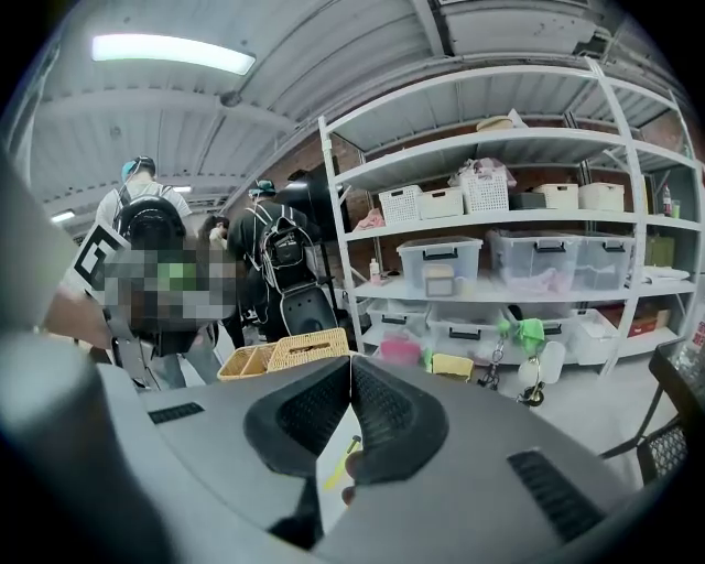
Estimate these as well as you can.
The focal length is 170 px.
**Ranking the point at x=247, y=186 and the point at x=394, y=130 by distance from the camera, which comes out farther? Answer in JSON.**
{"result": "point at x=247, y=186"}

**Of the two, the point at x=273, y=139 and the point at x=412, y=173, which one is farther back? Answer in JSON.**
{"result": "point at x=273, y=139"}

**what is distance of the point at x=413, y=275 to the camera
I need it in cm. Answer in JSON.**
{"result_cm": 89.6}

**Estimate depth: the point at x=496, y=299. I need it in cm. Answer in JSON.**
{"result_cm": 74.0}

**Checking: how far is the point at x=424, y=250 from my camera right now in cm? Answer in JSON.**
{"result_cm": 77.7}

